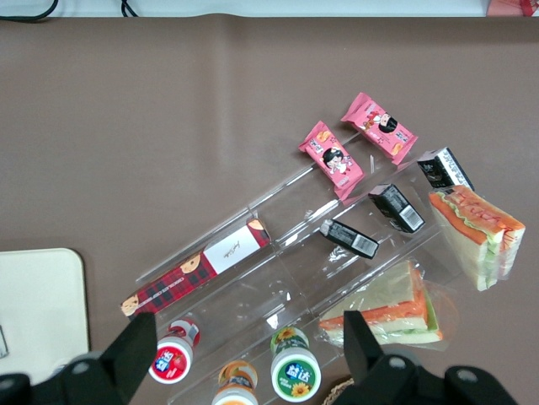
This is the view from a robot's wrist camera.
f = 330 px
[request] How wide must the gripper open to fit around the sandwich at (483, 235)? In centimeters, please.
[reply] A grasp on the sandwich at (483, 235) requires a jaw opening of about 7.7 centimeters.
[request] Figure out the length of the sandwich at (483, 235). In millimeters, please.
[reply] Physically, the sandwich at (483, 235) is about 131 millimeters in length.
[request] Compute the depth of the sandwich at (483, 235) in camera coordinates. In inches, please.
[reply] The sandwich at (483, 235) sits 13.6 inches from the camera.
